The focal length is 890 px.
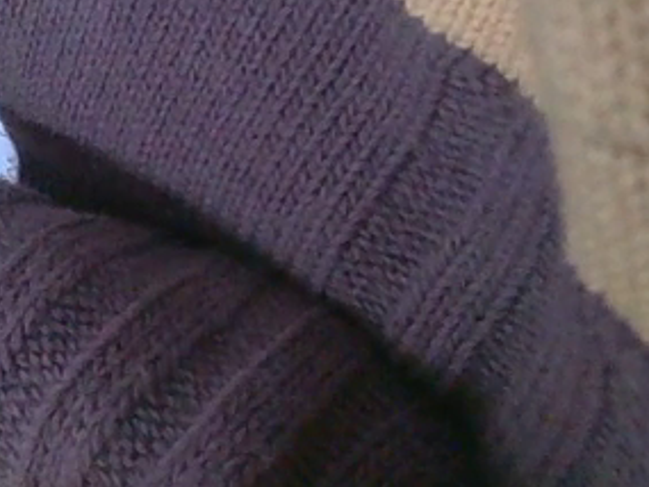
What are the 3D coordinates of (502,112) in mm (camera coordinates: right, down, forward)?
(13, -10, 71)

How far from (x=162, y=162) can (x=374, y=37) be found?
1.06 inches

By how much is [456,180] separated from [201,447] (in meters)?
0.030

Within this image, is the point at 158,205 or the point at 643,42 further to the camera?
the point at 158,205

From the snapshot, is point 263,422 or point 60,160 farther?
point 60,160

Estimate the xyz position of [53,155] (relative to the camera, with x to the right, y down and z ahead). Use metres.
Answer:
(-0.031, -0.010, 0.100)

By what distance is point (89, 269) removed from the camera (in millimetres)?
74

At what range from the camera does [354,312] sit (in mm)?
82

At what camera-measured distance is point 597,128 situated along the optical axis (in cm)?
5.8

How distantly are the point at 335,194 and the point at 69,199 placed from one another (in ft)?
0.123

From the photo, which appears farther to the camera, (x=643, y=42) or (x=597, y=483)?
(x=597, y=483)

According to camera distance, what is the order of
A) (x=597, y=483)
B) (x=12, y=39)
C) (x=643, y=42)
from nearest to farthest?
(x=643, y=42) → (x=597, y=483) → (x=12, y=39)

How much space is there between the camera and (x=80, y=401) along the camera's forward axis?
0.224 feet

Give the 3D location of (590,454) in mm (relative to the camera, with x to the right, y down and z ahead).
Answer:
(20, 16, 73)

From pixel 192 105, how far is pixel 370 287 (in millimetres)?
24

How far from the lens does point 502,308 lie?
0.249ft

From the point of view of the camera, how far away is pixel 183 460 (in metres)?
0.066

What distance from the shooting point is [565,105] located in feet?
0.196

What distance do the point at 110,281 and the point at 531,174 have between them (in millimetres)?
35

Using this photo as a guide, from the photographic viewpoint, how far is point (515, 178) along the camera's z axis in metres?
0.073

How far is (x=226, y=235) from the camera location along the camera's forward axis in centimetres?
8.9

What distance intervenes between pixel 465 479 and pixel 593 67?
3.9 centimetres

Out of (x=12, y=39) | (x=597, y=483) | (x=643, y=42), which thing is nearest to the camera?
(x=643, y=42)
